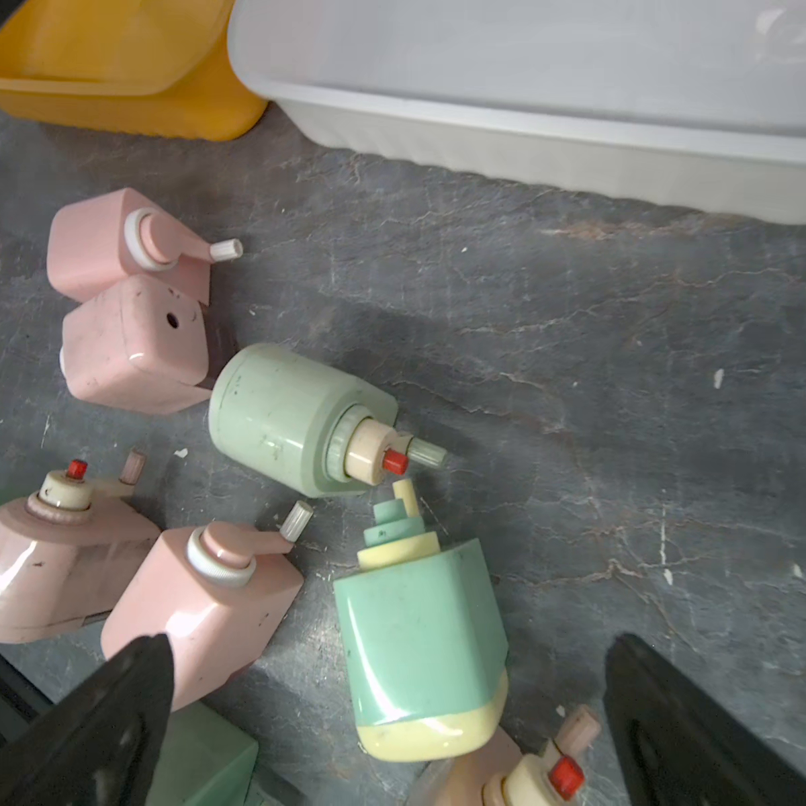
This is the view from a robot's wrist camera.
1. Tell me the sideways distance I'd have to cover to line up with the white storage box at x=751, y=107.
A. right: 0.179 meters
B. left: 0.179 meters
A
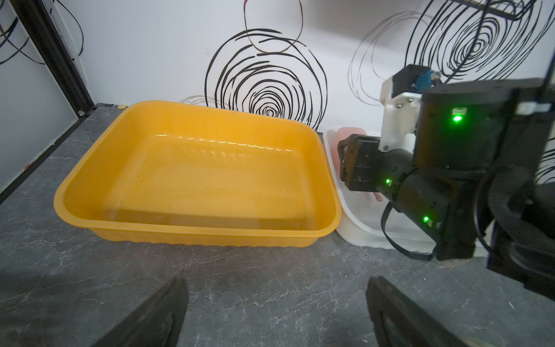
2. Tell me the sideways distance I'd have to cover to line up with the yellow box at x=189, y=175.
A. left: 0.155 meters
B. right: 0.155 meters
A
